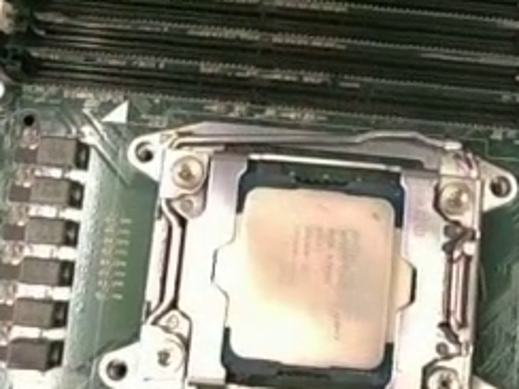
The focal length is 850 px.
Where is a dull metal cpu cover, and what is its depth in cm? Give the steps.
Location: (458, 262)
Opposite edges: (144, 268), (478, 288)
Span in the image = sqrt((478 - 144)^2 + (288 - 268)^2) = 335 px
Real span ≈ 8.4 cm
Distance from the camera = focal length * real span / span in the image = 850 * 8.4 / 335 = 21.3 cm
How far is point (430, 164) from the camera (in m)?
0.222
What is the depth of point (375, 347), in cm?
20.8
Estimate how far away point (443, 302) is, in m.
0.211
